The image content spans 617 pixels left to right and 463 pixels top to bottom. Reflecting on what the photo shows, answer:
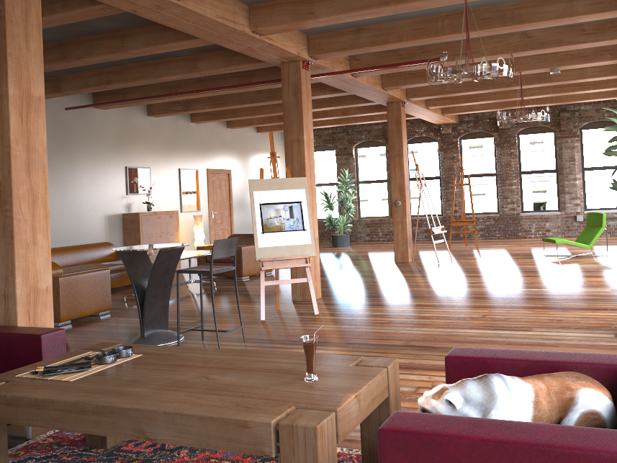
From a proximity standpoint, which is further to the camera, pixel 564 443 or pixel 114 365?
pixel 114 365

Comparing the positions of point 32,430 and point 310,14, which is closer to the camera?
point 32,430

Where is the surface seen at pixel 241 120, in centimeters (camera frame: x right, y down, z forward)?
(-161, -266, 1521)

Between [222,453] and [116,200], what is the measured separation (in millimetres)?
9305

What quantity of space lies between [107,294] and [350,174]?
975cm

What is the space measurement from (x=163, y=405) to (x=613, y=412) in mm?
1630

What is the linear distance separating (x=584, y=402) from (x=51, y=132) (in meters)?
10.1

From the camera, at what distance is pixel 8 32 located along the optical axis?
4.11m

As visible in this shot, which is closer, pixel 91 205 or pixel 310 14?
pixel 310 14

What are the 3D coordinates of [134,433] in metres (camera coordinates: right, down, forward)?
(-0.65, 0.75, 2.47)

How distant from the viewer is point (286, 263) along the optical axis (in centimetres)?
728

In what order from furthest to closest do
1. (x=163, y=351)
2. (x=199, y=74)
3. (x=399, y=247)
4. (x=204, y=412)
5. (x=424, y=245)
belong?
1. (x=424, y=245)
2. (x=399, y=247)
3. (x=199, y=74)
4. (x=163, y=351)
5. (x=204, y=412)

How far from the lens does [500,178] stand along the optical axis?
631 inches

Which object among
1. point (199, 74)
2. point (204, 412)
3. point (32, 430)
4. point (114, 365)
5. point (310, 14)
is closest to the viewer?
point (204, 412)

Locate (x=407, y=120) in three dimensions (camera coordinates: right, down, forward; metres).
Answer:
(2.66, -2.97, 16.86)

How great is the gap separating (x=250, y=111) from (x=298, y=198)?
21.1 feet

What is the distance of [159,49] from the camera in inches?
289

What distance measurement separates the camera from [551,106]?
50.2ft

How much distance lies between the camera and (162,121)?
13.2 meters

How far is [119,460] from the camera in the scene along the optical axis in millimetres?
3369

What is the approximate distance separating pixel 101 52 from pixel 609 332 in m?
6.24

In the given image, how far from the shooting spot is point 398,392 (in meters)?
2.94

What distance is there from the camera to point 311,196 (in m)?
8.25
